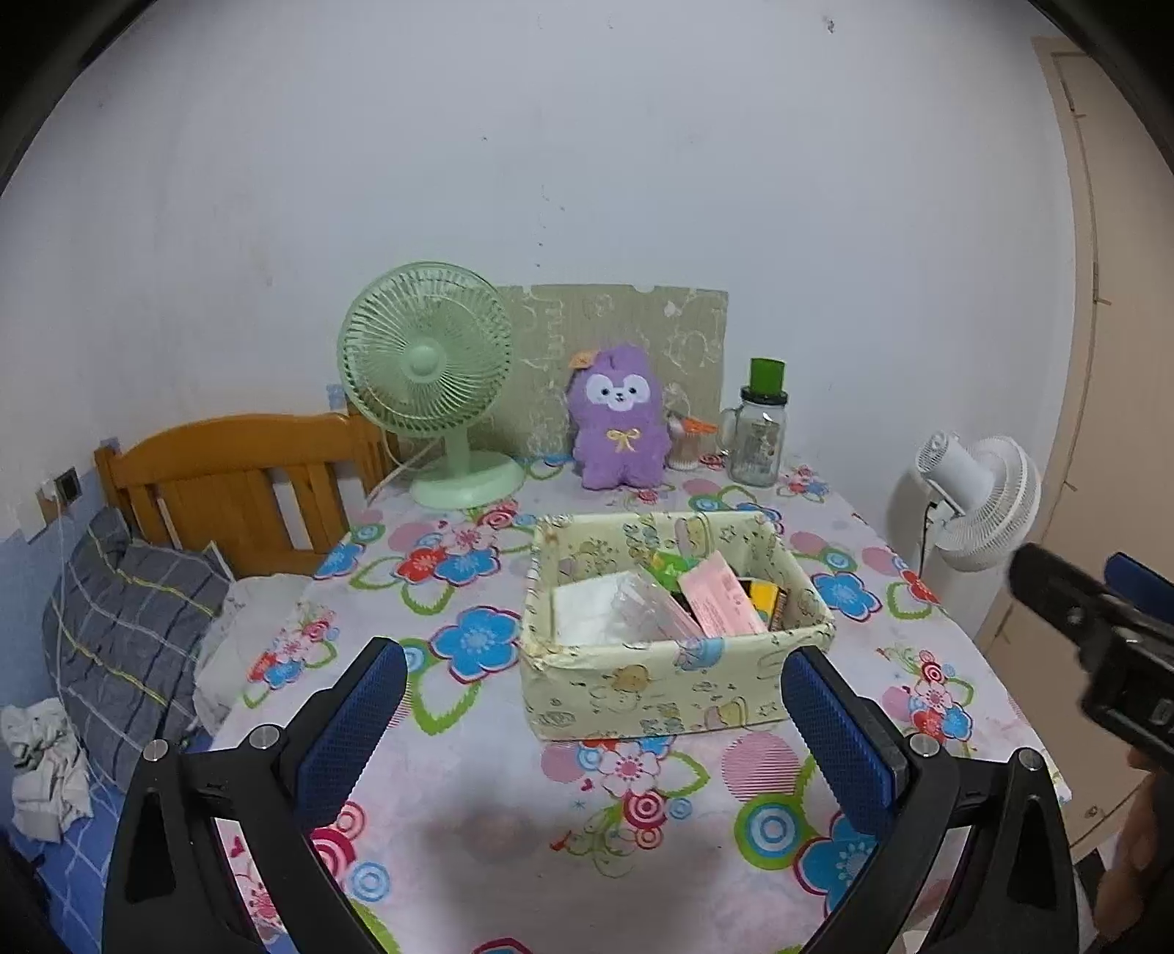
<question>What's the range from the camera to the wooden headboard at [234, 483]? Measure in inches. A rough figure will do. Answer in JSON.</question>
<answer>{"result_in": 28}</answer>
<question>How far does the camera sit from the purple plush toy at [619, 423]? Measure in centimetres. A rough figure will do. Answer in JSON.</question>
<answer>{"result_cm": 62}</answer>
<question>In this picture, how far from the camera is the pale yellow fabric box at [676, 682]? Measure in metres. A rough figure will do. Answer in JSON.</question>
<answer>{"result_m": 0.25}</answer>
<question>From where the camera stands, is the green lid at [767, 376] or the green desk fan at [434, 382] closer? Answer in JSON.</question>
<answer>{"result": "green desk fan"}</answer>
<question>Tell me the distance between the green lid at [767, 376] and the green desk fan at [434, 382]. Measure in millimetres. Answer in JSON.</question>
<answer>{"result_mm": 439}</answer>
